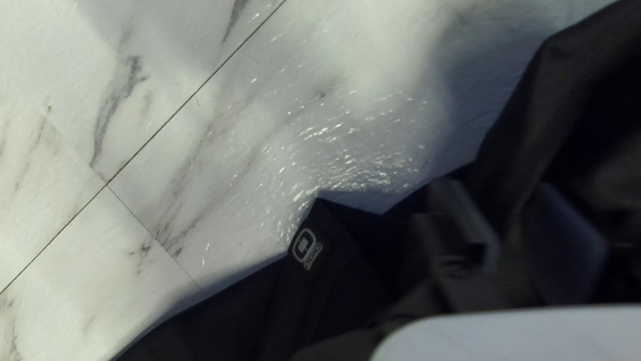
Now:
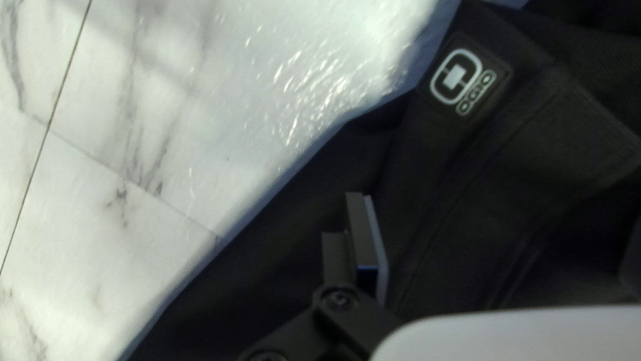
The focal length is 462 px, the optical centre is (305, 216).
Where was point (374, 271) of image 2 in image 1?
on the gripper
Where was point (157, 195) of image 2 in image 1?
[174, 256]
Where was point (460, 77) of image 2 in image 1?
moved
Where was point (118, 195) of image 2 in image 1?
[142, 248]
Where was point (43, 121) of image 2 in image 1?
[104, 179]
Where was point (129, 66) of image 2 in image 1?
[189, 161]
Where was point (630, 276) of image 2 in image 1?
moved
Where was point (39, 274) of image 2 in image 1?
[45, 294]
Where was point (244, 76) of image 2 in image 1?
[271, 191]
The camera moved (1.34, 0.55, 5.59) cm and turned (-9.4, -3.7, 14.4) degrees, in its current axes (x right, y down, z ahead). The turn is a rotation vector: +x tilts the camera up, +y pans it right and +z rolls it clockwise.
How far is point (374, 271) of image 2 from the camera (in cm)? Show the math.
In image 1: it moves with the camera, so can't triangulate
Depth ≈ 10.7 cm
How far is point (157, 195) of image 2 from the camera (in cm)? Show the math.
In image 1: (174, 256)
Lens distortion: small
Corrected for the turn = (174, 256) rotated by (9.4, 3.7, -14.4) degrees = (210, 208)
Disparity in x = 210 − 157 = 53 px
Pixels from centre = 210 − 305 = -95 px
Depth = (focal length × move right − pixels from centre × move ahead) / disparity = (462 × 1.34 − (-95) × 5.59) / 53 = (619.08 − (-531.05)) / 53 = 1150.13 / 53 = 21.7 cm
